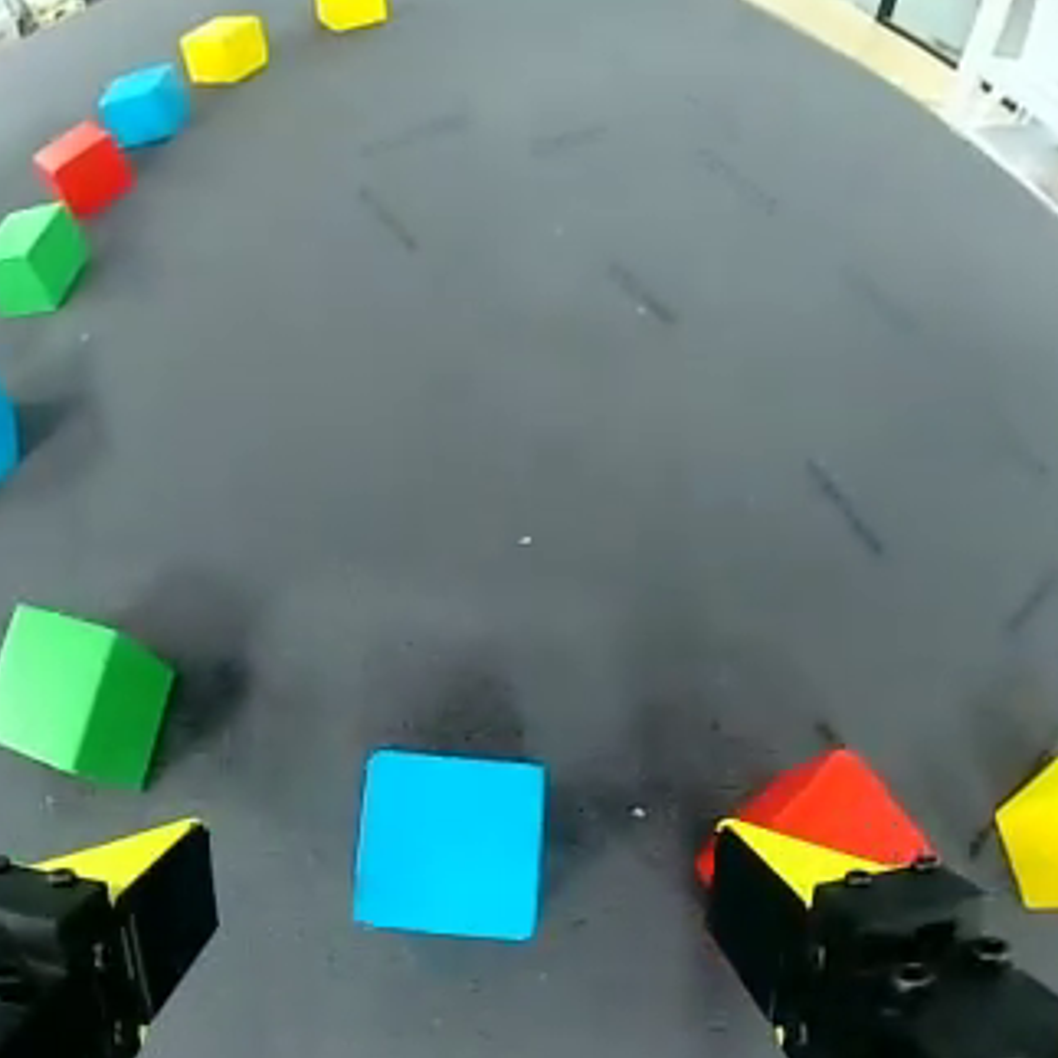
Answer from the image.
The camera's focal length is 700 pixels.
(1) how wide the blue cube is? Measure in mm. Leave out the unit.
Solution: 30
